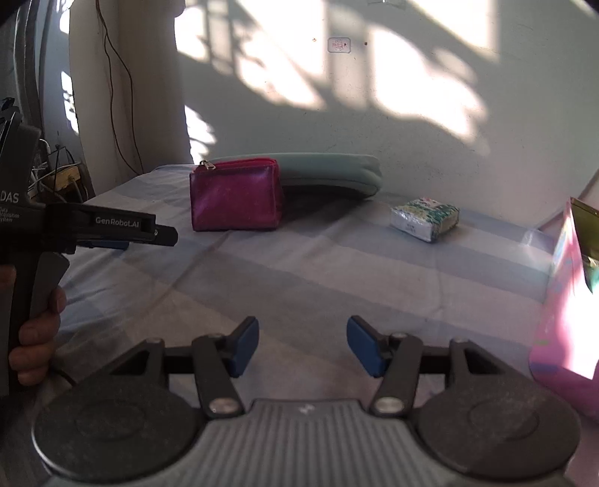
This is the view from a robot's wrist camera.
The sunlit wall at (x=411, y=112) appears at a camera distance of 12.6 inches.
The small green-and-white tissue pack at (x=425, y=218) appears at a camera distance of 10.3 inches.
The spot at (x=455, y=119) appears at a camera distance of 11.7 inches.
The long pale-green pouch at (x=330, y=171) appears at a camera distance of 11.2 inches.
